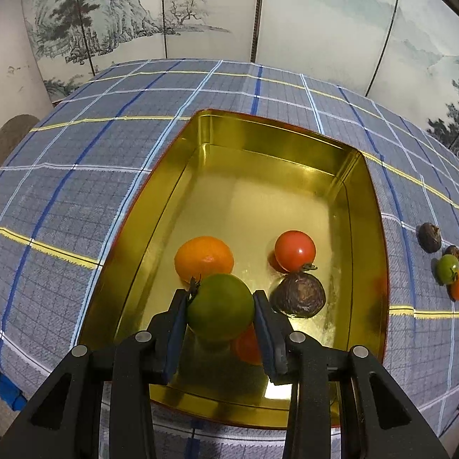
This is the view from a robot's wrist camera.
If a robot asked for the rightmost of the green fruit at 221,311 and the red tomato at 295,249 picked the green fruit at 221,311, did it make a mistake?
Yes.
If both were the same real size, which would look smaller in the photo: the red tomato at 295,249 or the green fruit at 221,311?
The red tomato.
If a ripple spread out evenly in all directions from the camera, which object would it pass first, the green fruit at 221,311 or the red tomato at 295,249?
The green fruit.
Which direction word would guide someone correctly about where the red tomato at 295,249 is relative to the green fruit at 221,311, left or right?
Right.
